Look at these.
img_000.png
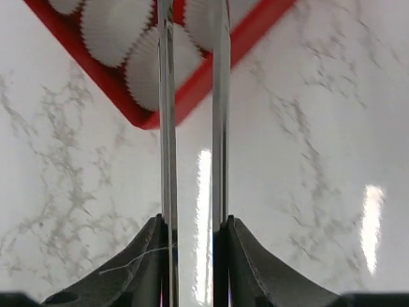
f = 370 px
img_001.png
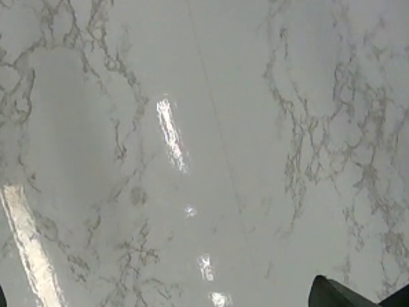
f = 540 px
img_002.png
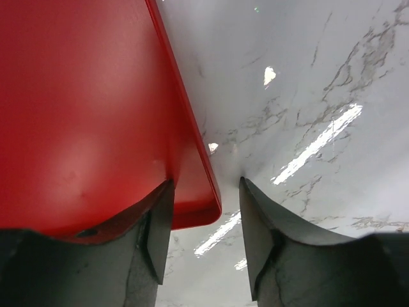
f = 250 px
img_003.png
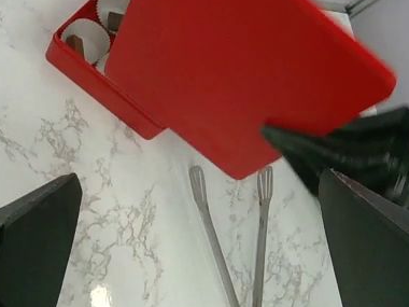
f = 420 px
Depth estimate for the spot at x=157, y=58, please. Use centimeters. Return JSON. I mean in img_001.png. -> {"result_cm": 37.0}
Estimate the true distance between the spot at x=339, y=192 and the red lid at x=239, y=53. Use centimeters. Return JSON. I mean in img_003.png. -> {"result_cm": 22.4}
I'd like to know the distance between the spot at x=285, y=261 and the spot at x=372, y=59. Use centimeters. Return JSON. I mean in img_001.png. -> {"result_cm": 20.2}
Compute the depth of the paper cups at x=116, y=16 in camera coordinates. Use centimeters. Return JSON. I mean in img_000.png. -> {"result_cm": 33.6}
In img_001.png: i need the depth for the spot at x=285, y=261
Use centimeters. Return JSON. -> {"result_cm": 42.8}
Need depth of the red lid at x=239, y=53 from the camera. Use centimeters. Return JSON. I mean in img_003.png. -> {"result_cm": 33.4}
